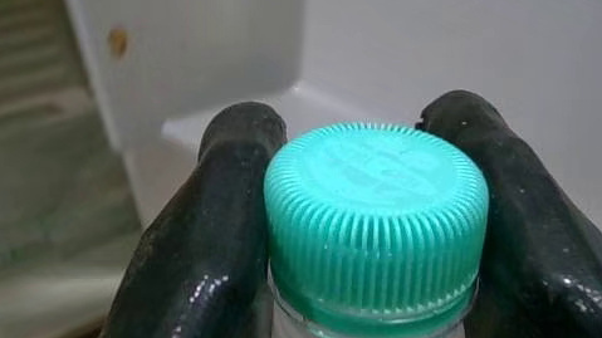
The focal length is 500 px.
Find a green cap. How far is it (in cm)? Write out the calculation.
Location: (376, 207)
Edges: (269, 231), (484, 231)
Apparent size = 484 − 269 = 215 px
Physical size ≈ 2.8 cm
Depth = focal length × physical size / apparent size = 500 × 2.8 / 215 = 6.5 cm
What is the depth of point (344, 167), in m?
0.070
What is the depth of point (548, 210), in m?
0.064
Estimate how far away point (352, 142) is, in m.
0.077
